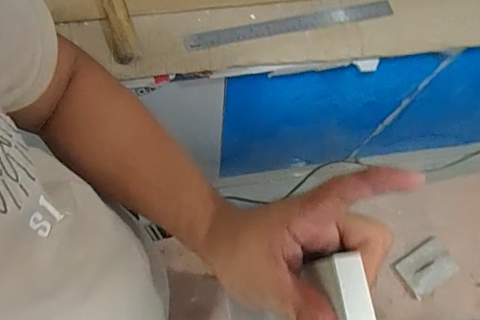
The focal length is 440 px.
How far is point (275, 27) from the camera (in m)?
0.692
